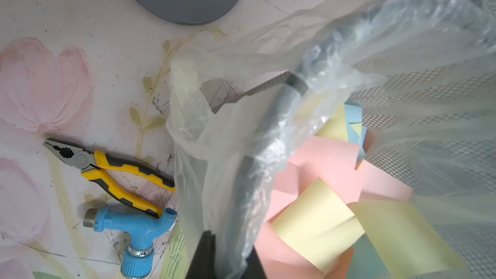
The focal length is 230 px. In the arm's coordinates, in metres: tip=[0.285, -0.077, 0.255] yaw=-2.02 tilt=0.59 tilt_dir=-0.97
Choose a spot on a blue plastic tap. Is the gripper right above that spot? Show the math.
Blue plastic tap: at (145, 227)
Going straight down, the gripper lands at: (173, 160)
Offset right in the image ≈ -0.036 m
Offset up in the image ≈ -0.076 m
Image right, in the arm's axes = (cos(yaw), sin(yaw)) = (cos(-2.02), sin(-2.02)) = (-0.434, -0.901)
Image up, in the arm's axes = (-sin(yaw), cos(yaw)) = (0.901, -0.434)
Move = offset right × image right + offset up × image up = -0.036 × (-0.434, -0.901) + (-0.076) × (0.901, -0.434) = (-0.053, 0.065) m
Goal = tip + move = (0.285, -0.077) + (-0.053, 0.065) = (0.232, -0.012) m
Distance to move = √((-0.053)² + 0.065²) = 0.084 m
Lined up (within 0.02 m)? 0.084 ≥ 0.02, so no
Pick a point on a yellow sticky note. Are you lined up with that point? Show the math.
Yellow sticky note: at (414, 252)
Going straight down, the gripper lands at: (173, 160)
Offset right in the image ≈ 0.175 m
Offset up in the image ≈ -0.051 m
Image right, in the arm's axes = (cos(yaw), sin(yaw)) = (cos(-2.02), sin(-2.02)) = (-0.434, -0.901)
Image up, in the arm's axes = (-sin(yaw), cos(yaw)) = (0.901, -0.434)
Move = offset right × image right + offset up × image up = 0.175 × (-0.434, -0.901) + (-0.051) × (0.901, -0.434) = (-0.122, -0.136) m
Goal = tip + move = (0.285, -0.077) + (-0.122, -0.136) = (0.163, -0.213) m
Distance to move = √((-0.122)² + (-0.136)²) = 0.183 m
Lined up (within 0.02 m)? 0.183 ≥ 0.02, so no
